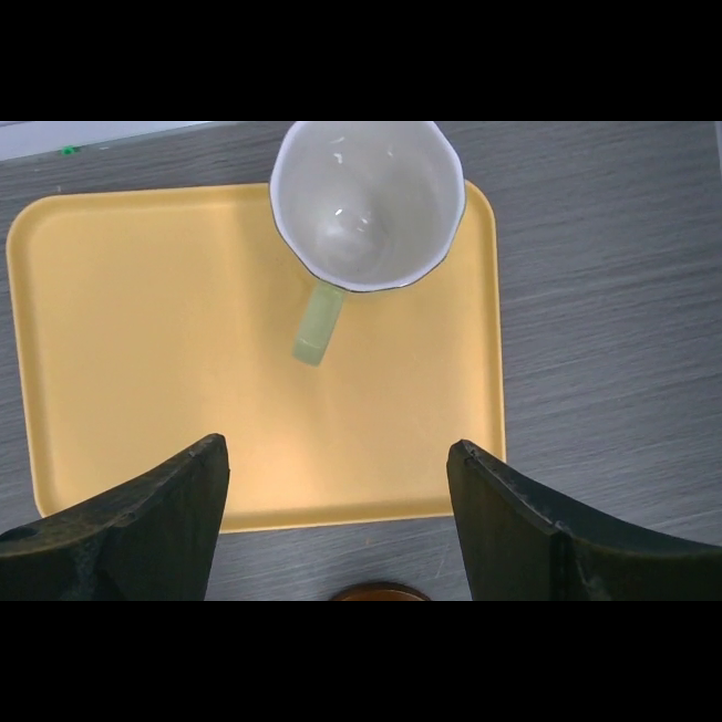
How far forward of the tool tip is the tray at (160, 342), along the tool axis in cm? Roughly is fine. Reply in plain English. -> It's 14 cm.
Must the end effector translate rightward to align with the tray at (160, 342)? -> no
